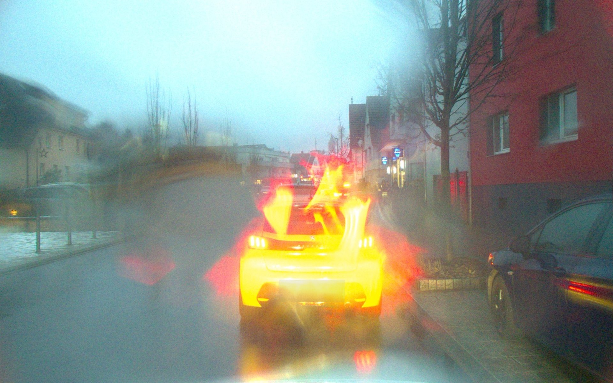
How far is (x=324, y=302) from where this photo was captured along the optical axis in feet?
18.2

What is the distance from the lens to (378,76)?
376 inches

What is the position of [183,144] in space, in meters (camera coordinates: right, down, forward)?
(-7.47, -2.43, 30.08)

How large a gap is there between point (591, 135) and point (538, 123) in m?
2.38

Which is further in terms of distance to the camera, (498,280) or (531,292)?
(498,280)

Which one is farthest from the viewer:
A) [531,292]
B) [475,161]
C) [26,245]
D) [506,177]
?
[475,161]

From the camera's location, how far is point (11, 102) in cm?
1816

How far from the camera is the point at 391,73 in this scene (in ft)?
30.1

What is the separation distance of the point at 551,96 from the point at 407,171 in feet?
53.3

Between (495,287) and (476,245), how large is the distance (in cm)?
739

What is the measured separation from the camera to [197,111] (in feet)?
99.0

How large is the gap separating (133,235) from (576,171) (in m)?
12.2

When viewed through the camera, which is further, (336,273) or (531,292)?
(336,273)

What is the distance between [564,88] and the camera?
12.0 m

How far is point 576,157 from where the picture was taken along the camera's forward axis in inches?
445

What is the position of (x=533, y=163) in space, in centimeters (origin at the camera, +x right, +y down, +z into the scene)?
(573, -61, 1331)

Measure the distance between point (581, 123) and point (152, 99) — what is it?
18.4 meters

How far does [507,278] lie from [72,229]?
1470cm

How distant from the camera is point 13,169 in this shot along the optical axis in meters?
41.9

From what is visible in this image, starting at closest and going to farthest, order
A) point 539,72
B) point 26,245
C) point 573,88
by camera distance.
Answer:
1. point 573,88
2. point 539,72
3. point 26,245

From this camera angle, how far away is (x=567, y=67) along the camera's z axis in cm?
1159

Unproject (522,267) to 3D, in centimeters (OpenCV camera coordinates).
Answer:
(197, 71, 482)

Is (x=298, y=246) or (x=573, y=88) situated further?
(x=573, y=88)
